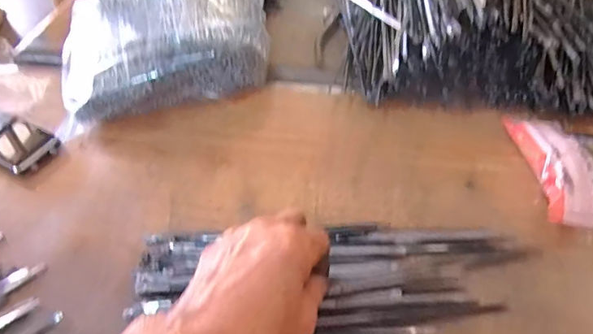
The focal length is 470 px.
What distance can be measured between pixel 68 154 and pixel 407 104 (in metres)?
0.356

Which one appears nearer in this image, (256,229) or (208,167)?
(256,229)

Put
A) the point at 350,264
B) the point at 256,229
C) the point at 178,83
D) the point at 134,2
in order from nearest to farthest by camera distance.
the point at 256,229
the point at 350,264
the point at 178,83
the point at 134,2

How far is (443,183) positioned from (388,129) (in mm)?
81

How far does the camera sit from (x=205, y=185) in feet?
1.454

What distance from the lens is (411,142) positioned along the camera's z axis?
0.450 meters

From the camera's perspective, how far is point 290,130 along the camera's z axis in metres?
0.478

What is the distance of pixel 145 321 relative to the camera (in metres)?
0.256

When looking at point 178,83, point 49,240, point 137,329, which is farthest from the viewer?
point 178,83

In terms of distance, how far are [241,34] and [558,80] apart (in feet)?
1.019

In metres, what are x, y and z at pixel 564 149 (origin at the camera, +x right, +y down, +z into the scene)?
(0.210, -0.014, 0.365)

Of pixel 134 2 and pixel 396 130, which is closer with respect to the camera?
pixel 396 130

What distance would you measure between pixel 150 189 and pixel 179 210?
0.136ft

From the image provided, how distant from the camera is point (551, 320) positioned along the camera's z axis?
0.326 meters

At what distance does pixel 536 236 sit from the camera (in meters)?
0.369

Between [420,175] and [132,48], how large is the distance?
12.83 inches

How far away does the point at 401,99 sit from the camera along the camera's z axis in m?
0.490

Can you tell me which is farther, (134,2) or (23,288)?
(134,2)

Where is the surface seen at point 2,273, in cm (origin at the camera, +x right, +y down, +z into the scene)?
(-24.3, 8.7, 40.1)

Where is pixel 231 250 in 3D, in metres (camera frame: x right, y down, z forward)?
(-0.039, 0.049, 0.283)

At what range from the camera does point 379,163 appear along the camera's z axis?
17.04 inches

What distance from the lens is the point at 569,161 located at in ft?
1.174

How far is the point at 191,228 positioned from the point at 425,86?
25.9 cm
